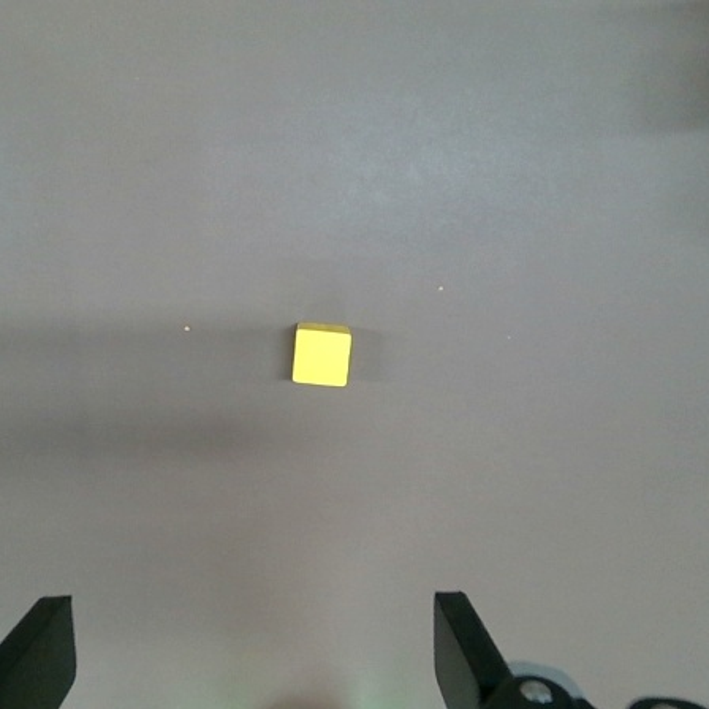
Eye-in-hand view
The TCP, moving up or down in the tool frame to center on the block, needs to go 4.8 centimetres up.
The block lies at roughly 55.2 centimetres from the camera.
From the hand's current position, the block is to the right.
